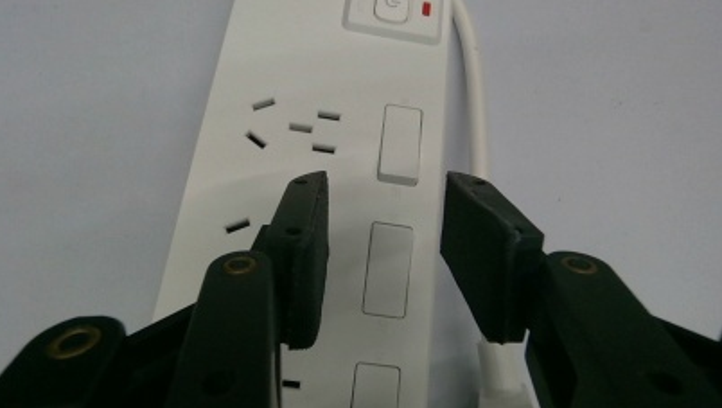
Query: Please determine how far apart the small red indicator at (428, 8) and the surface at (70, 243) are. (in cm)
Result: 16.1
Query: At which pixel can you see the white power strip, and how far away, in cm?
Result: (338, 166), 13.3 cm
